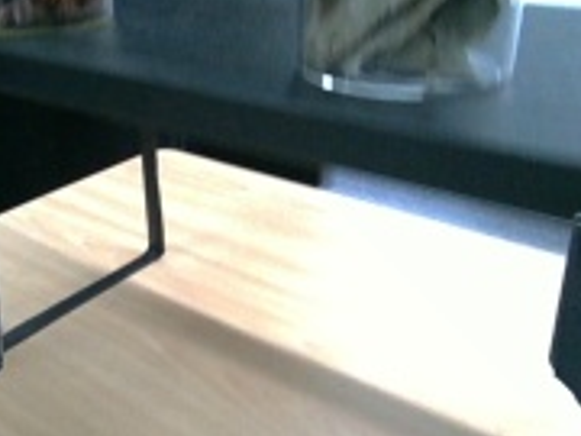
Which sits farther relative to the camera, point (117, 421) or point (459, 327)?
point (459, 327)

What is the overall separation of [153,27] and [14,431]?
0.236 metres

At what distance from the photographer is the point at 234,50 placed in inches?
9.77

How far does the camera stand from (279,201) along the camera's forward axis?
0.648 metres

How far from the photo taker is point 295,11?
32.0 centimetres

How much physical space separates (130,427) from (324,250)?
23.6 centimetres

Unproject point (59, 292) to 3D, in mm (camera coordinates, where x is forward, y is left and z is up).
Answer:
(498, 169, -54)

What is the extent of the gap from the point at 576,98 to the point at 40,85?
173 mm

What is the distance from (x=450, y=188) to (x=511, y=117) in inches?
1.04

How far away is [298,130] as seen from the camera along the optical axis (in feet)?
0.618

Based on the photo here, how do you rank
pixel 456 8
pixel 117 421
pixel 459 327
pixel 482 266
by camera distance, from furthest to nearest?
pixel 482 266, pixel 459 327, pixel 117 421, pixel 456 8

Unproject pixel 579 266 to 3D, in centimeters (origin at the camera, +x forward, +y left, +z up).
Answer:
(9.8, -3.8, -0.6)

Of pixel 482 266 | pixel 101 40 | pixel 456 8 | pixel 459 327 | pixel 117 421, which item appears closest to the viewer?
pixel 456 8

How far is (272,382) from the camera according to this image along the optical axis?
419 mm

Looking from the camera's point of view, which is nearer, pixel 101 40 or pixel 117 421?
pixel 101 40

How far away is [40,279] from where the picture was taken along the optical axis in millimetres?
515

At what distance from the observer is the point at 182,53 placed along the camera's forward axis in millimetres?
241

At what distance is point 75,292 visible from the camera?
497 mm

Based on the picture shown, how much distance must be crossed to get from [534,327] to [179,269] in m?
0.253

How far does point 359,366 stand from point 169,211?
0.258 m

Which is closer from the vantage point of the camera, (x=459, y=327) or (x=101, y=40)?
(x=101, y=40)

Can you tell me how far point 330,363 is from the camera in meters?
0.438

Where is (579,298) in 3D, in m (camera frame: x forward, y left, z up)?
(0.099, -0.038, -0.011)
